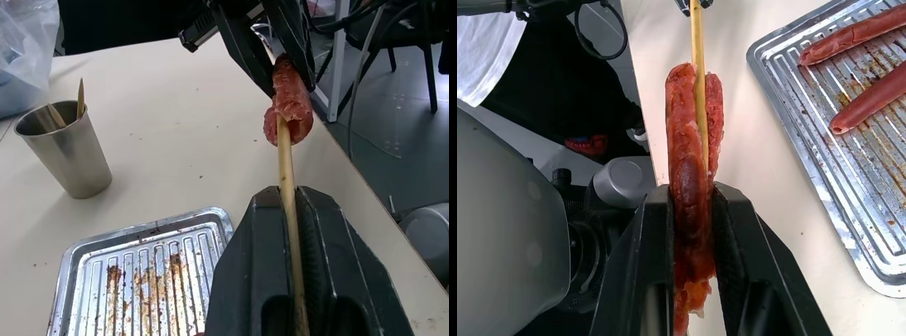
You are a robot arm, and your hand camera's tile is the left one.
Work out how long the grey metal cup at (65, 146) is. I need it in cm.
about 9.6 cm
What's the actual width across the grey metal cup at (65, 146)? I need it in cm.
about 5.6 cm
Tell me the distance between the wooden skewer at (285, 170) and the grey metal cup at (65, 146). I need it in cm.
about 27.1 cm
